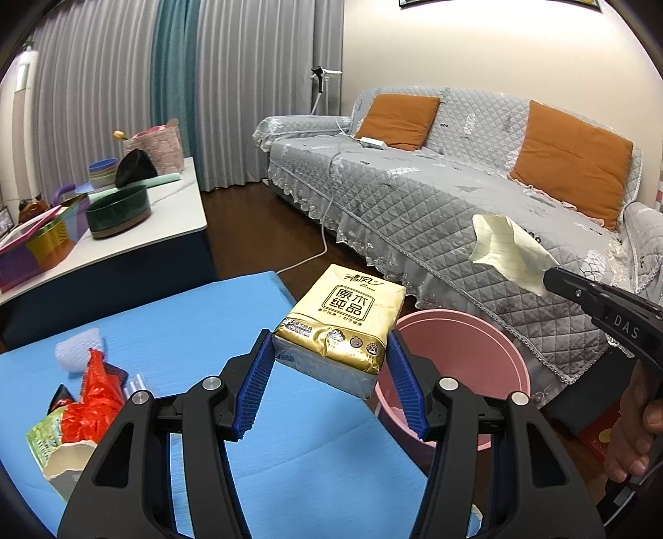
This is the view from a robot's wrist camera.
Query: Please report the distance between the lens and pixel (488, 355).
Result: About 36.5 cm.
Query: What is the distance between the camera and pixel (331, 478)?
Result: About 16.7 cm.
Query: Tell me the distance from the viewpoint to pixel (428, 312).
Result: About 40.0 cm.
